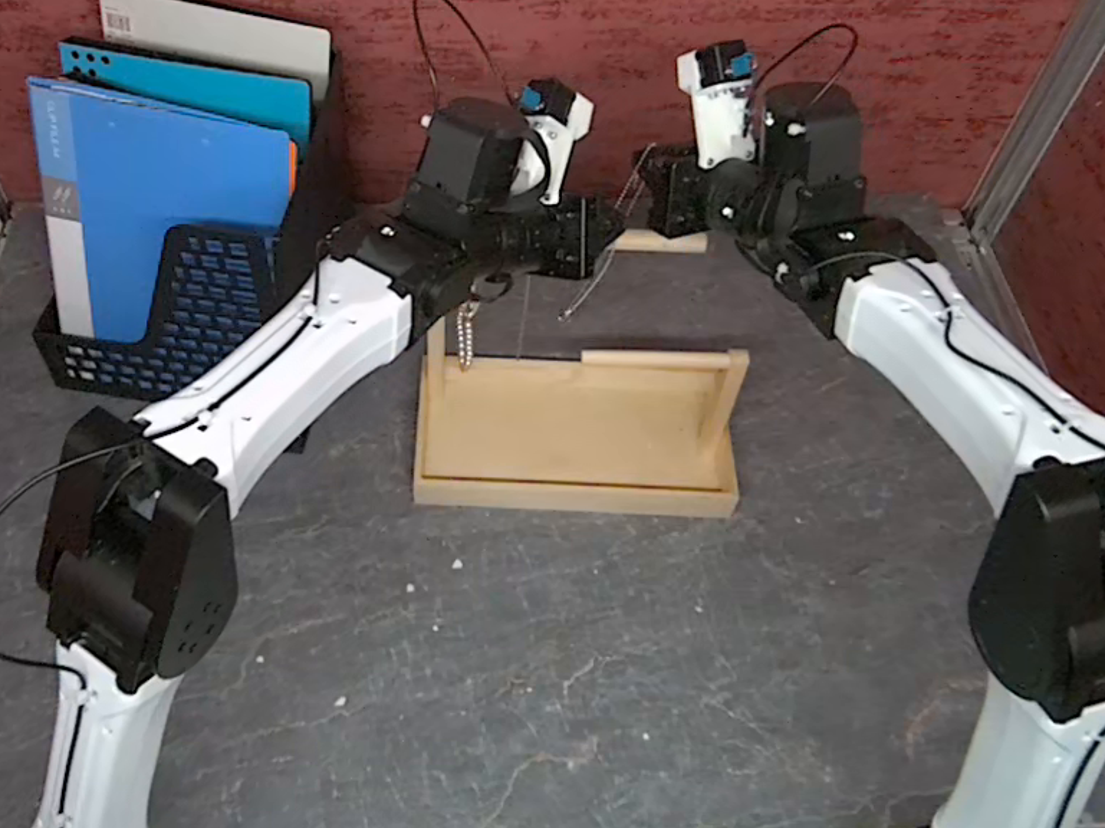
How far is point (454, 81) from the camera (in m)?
1.118
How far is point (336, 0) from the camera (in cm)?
104.3
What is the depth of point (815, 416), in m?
1.059
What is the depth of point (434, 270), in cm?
64.8
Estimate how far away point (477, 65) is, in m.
1.112
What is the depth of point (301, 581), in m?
0.939
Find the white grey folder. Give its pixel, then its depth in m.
(209, 35), 0.997 m
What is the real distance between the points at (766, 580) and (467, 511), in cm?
28.0
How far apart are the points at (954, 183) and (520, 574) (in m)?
0.730
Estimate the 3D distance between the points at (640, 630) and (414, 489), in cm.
23.7
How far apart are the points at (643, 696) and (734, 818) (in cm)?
11.3
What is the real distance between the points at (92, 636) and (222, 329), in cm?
40.2
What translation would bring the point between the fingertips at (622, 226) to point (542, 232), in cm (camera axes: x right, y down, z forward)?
-7.5, 1.2, -9.2
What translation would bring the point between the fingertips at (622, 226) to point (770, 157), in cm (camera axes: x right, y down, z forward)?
7.9, -3.7, -13.5
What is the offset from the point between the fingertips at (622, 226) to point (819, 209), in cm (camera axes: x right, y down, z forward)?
10.8, 0.0, -14.8
